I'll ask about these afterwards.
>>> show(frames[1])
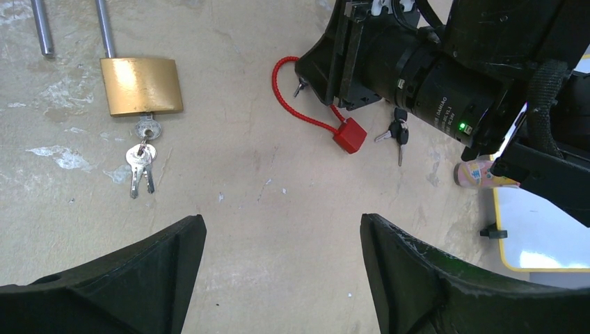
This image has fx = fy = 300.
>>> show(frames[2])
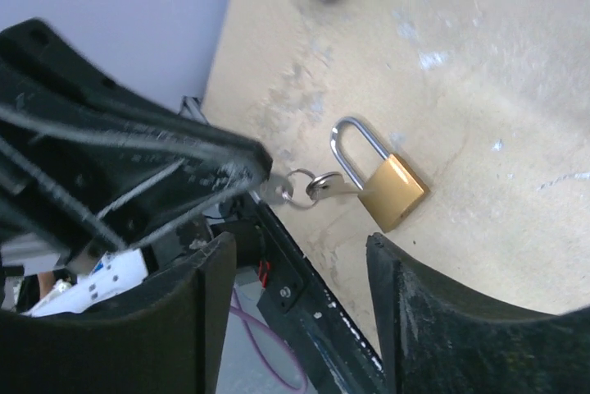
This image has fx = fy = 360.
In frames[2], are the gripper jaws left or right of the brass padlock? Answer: Left.
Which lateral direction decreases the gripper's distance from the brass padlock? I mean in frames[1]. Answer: Left.
